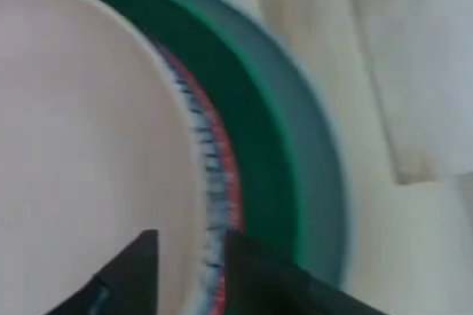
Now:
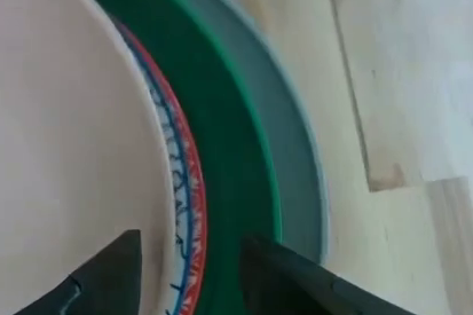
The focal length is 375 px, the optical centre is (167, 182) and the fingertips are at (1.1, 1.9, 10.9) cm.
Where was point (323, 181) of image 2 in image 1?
[348, 177]
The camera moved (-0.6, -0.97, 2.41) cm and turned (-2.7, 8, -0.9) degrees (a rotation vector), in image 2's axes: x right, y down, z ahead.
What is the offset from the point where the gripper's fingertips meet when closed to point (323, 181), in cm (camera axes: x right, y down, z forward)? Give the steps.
Match in image 1: (348, 177)
Lens distortion: small
With the camera's turn undone = (348, 177) rotated by (2.7, -8, 0.9) degrees = (288, 162)
Shift in x = 288 - 323 = -35 px
Pixels from centre = 288 - 167 = 121 px
Depth = (focal length × move right - pixels from centre × move ahead) / shift = (375 × (-0.6) - 121 × 2.41) / (-35) = (-225 - 291.61) / (-35) = -516.61 / (-35) = 14.8 cm
Right of the camera = (x - centre x) × depth / focal length = (323 - 167) × 14.8 / 375 = 6.2 cm
Down from the camera = (y - centre y) × depth / focal length = (181 - 182) × 14.8 / 375 = 0.0 cm
From the fingertips = (right, down, depth) - fingertips = (6.2, 0.0, 14.8) - (1.1, 1.9, 10.9) = (5.1, -1.9, 3.9) cm
Between the fingers? no
